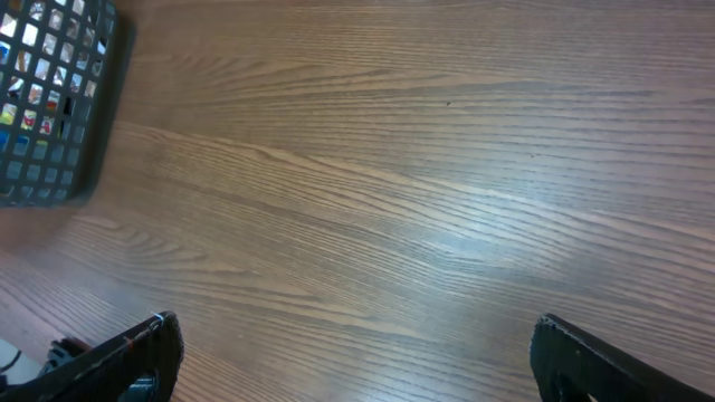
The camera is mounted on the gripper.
farther from lens, the basket at (50, 102) or point (554, 203): the basket at (50, 102)
point (106, 105) camera depth: 603 mm
point (592, 166) z distance from camera: 342 mm
